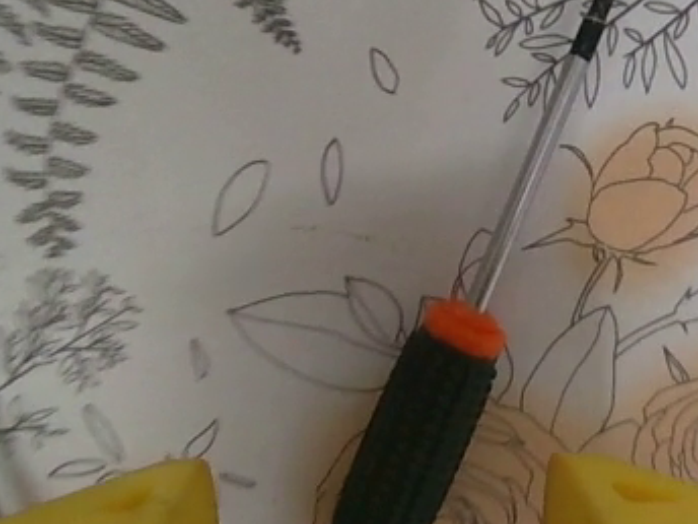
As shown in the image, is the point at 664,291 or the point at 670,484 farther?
the point at 664,291

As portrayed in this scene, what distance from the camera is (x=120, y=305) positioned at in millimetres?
116

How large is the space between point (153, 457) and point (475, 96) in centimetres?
7.1

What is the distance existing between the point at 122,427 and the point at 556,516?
6.4cm

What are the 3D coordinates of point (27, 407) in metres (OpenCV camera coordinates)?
(-0.048, 0.021, 0.121)

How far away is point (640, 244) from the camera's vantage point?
0.11 m

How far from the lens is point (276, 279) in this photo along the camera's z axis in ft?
0.37

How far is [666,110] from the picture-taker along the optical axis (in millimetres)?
103

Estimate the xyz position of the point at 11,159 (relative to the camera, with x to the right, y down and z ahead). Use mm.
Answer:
(-48, -15, 113)

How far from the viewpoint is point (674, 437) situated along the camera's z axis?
0.371ft

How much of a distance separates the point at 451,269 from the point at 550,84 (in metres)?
0.03

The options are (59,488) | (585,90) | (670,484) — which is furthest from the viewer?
(59,488)

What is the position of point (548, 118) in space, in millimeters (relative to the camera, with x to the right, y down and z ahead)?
(27, -19, 104)

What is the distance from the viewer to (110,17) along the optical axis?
10.7cm

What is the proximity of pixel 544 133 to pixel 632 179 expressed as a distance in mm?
13

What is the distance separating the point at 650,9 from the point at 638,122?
0.049 ft

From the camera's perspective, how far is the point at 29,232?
0.12 m

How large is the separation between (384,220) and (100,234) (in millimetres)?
41

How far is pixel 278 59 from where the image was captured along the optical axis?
0.347 ft

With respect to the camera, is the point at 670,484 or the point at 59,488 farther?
the point at 59,488

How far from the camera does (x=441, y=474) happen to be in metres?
0.11

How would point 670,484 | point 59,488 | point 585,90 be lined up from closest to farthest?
1. point 670,484
2. point 585,90
3. point 59,488
